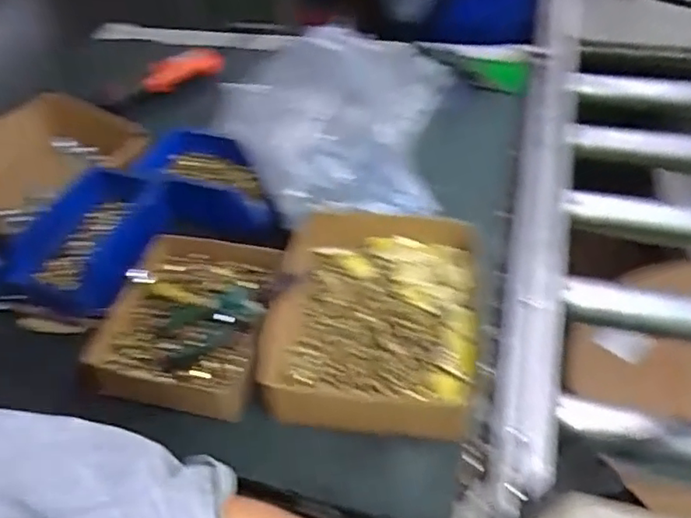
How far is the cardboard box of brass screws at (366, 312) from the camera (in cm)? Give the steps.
Edges: (366, 212), (368, 434)
Real size ≈ 20.2 cm
Size in the image = √((368 − 366)² + (434 − 212)²) = 222 px
Focal length ≈ 600 px
Distance from the camera = focal length × real size / size in the image = 600 × 20.2 / 222 = 54.6 cm
